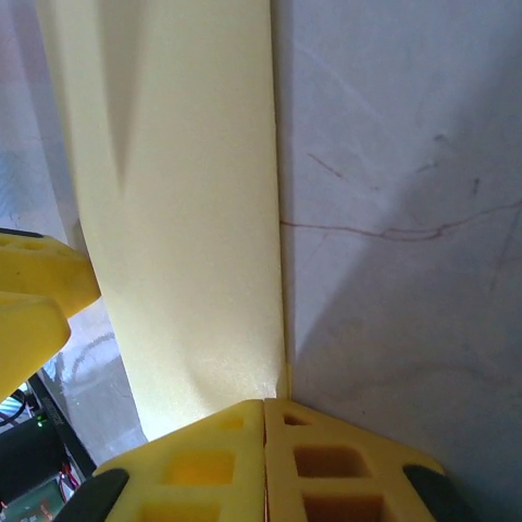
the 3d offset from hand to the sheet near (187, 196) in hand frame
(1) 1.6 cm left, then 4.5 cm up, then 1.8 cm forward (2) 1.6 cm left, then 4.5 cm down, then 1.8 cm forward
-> (1)
